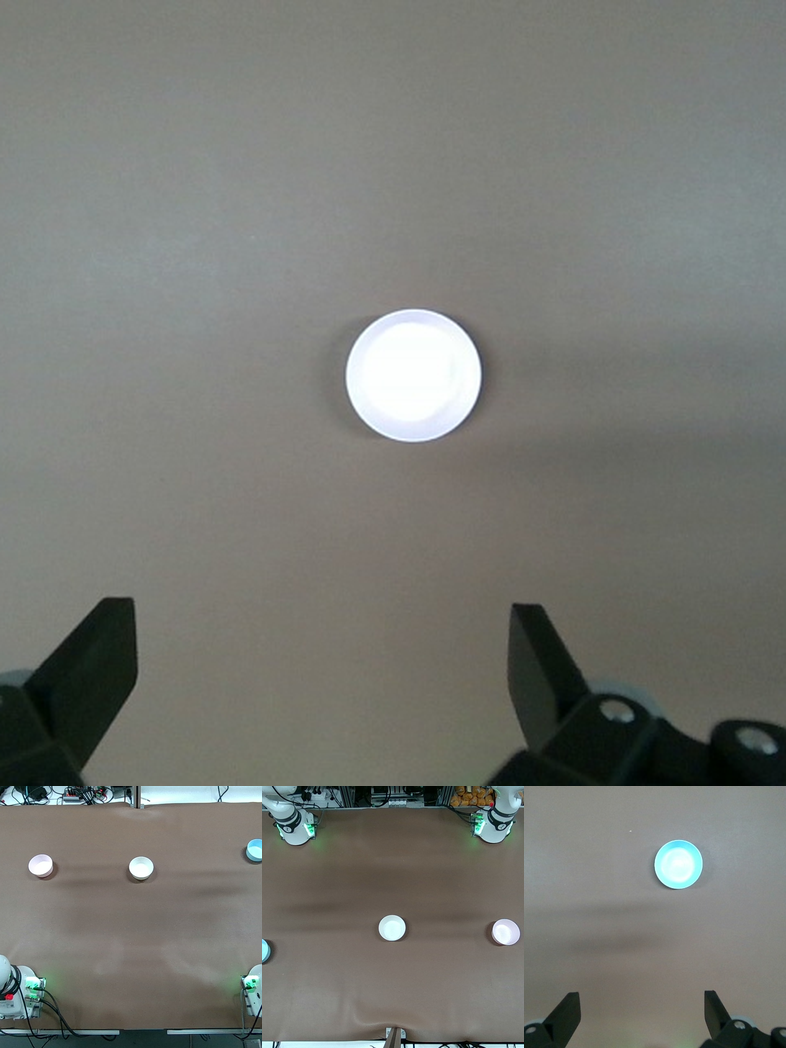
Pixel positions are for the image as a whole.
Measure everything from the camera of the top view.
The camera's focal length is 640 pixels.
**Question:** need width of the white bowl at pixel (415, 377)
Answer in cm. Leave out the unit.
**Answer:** 12.8

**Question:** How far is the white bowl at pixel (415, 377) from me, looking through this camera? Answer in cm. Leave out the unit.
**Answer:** 60.7

